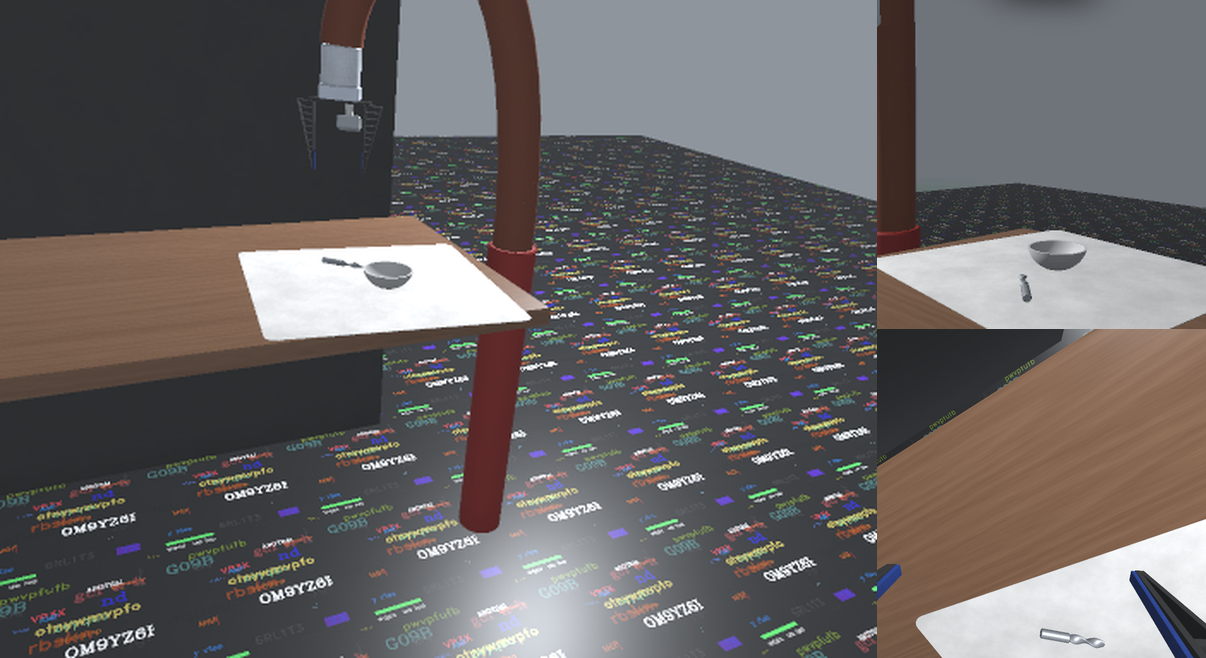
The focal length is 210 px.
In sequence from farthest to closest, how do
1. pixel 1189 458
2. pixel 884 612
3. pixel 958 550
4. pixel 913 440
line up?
pixel 913 440 → pixel 884 612 → pixel 958 550 → pixel 1189 458

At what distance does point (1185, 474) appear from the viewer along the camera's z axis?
0.187m

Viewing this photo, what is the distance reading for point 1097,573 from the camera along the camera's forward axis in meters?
0.221

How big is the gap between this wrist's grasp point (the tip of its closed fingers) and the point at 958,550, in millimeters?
155

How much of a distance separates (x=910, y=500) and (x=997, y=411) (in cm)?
11.6

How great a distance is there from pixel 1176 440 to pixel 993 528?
18.1cm

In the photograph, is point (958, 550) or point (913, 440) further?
point (913, 440)

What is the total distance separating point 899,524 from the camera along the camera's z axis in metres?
0.203

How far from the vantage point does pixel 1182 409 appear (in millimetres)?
170

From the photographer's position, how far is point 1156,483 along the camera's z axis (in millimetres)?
190

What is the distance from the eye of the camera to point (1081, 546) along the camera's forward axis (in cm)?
21.1

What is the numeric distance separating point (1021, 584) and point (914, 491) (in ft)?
0.465

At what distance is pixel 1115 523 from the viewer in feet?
0.666

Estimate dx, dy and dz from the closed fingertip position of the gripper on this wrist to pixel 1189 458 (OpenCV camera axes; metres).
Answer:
(0.138, -0.061, 0.102)

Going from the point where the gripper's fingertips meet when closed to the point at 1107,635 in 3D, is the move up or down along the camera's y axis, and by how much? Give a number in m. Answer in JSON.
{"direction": "down", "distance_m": 0.140}

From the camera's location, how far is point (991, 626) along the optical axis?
0.246m

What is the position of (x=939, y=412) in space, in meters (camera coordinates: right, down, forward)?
(-0.325, -0.258, 0.666)

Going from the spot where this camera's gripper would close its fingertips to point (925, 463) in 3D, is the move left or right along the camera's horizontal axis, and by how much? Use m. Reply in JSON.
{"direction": "left", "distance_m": 0.092}

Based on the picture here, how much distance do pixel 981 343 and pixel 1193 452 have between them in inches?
16.60

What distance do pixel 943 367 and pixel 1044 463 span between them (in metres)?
0.378

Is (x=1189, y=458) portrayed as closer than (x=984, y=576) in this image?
Yes

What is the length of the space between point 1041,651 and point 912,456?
26.5 cm

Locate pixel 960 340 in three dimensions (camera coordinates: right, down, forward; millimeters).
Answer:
(-140, -262, 360)

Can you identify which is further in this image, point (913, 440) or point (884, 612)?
point (913, 440)

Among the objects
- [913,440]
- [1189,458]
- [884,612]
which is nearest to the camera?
[1189,458]

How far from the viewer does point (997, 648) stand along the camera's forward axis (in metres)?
0.258

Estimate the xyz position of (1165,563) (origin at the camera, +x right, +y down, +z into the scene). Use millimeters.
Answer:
(128, 73, 217)
